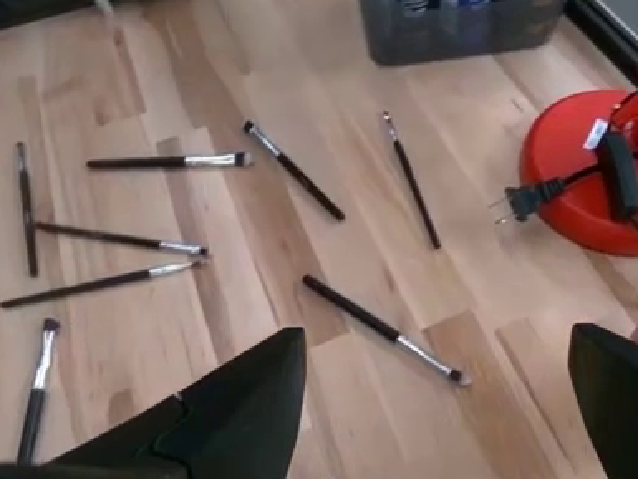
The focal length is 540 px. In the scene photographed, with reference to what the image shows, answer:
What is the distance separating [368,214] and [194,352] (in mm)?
158

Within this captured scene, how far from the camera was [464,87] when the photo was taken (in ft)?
1.548

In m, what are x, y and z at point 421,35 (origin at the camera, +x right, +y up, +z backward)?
(0.092, 0.181, -0.473)

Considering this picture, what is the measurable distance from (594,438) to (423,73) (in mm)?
443

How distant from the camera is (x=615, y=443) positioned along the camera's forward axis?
0.082 meters

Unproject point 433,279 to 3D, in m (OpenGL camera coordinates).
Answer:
(0.082, -0.028, -0.375)

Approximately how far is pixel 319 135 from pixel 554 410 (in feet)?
0.933

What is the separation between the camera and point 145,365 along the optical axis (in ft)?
1.224

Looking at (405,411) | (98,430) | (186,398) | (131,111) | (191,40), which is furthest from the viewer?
(191,40)

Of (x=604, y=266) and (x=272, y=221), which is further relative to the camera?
(x=272, y=221)

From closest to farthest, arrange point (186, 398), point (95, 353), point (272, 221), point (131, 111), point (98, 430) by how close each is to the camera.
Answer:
point (186, 398), point (98, 430), point (95, 353), point (272, 221), point (131, 111)

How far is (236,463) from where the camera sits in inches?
2.81

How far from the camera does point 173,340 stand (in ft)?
1.246

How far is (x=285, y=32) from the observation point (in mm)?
542

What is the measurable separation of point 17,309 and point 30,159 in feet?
0.470

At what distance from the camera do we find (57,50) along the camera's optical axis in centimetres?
56.8

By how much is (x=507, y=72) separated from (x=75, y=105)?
39.3 cm

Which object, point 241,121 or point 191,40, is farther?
point 191,40

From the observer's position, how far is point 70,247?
0.435 meters

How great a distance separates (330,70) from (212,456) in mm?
475

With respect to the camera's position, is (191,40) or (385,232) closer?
(385,232)

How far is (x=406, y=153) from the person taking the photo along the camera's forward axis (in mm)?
439

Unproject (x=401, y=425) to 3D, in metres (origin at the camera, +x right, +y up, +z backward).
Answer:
(0.052, -0.114, -0.325)
